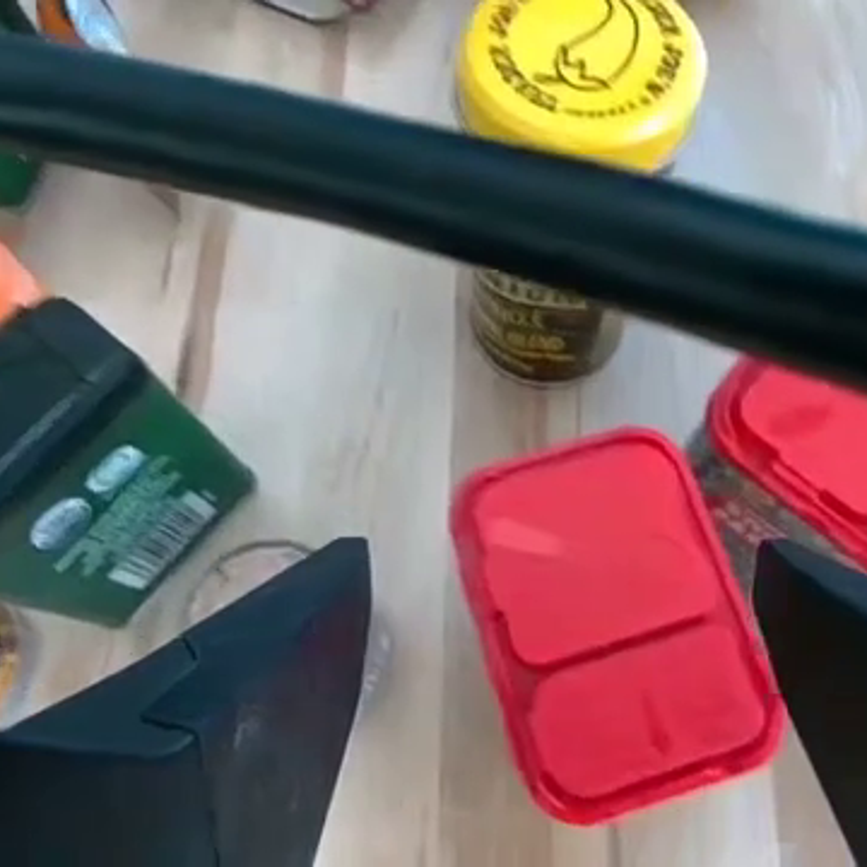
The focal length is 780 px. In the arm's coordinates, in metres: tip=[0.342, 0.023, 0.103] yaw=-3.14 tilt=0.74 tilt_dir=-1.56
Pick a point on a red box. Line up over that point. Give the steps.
Red box: pixel (632, 677)
Where the gripper would land: (553, 609)
Offset right in the picture ≈ 0.013 m
Offset up in the picture ≈ -0.012 m
Picture right, in the arm's axes = (cos(yaw), sin(yaw)) = (cos(-3.14), sin(-3.14)) = (-1.000, -0.002)
Picture up, in the arm's axes = (-sin(yaw), cos(yaw)) = (0.002, -1.000)
Move = offset right * picture right + offset up * picture up = 0.013 * (-1.000, -0.002) + (-0.012) * (0.002, -1.000) = (-0.013, 0.012) m
New position = tip + move = (0.342, 0.023) + (-0.013, 0.012) = (0.329, 0.035) m
Length of the move = sqrt((-0.013)^2 + 0.012^2) = 0.018 m
Lined up before moving (within 0.02 m)? 0.018 < 0.02, so yes
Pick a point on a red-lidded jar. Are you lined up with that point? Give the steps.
Red-lidded jar: pixel (829, 470)
Where the gripper would land: (553, 609)
Offset right in the picture ≈ 0.053 m
Offset up in the picture ≈ 0.026 m
Picture right, in the arm's axes = (cos(yaw), sin(yaw)) = (cos(-3.14), sin(-3.14)) = (-1.000, -0.002)
Picture up, in the arm's axes = (-sin(yaw), cos(yaw)) = (0.002, -1.000)
Move = offset right * picture right + offset up * picture up = 0.053 * (-1.000, -0.002) + 0.026 * (0.002, -1.000) = (-0.053, -0.026) m
New position = tip + move = (0.342, 0.023) + (-0.053, -0.026) = (0.289, -0.003) m
Length of the move = sqrt((-0.053)^2 + (-0.026)^2) = 0.059 m
Lined up (within 0.02 m)? 0.059 >= 0.02, so no
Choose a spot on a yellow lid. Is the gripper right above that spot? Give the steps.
Yellow lid: pixel (579, 68)
Where the gripper would land: (553, 609)
Offset right in the picture ≈ 0.005 m
Offset up in the picture ≈ 0.096 m
Picture right, in the arm's axes = (cos(yaw), sin(yaw)) = (cos(-3.14), sin(-3.14)) = (-1.000, -0.002)
Picture up, in the arm's axes = (-sin(yaw), cos(yaw)) = (0.002, -1.000)
Move = offset right * picture right + offset up * picture up = 0.005 * (-1.000, -0.002) + 0.096 * (0.002, -1.000) = (-0.005, -0.096) m
New position = tip + move = (0.342, 0.023) + (-0.005, -0.096) = (0.337, -0.073) m
Length of the move = sqrt((-0.005)^2 + (-0.096)^2) = 0.096 m
Lined up (within 0.02 m)? 0.096 >= 0.02, so no
